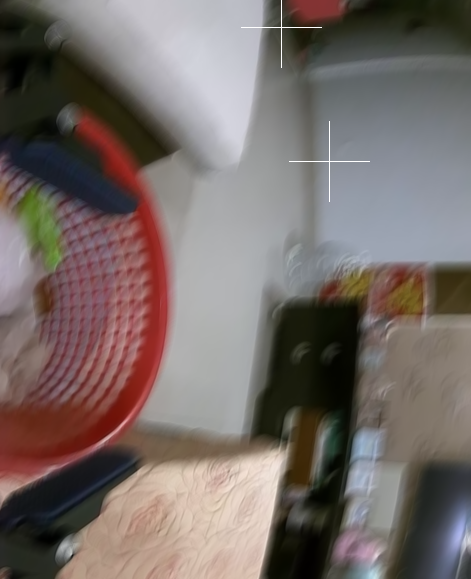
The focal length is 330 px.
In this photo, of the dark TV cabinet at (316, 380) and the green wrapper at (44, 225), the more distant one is the dark TV cabinet.
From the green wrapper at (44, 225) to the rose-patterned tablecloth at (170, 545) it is 0.35 metres.
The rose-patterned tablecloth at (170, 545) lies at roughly 0.29 metres from the camera.
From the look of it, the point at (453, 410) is 1.36 metres from the camera.
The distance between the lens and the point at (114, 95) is 0.37 metres.
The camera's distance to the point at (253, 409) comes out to 1.39 metres.
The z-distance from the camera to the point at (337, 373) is 1.32 metres.
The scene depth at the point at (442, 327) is 1.56 metres.
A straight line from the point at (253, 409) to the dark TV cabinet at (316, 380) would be 0.30 metres long.
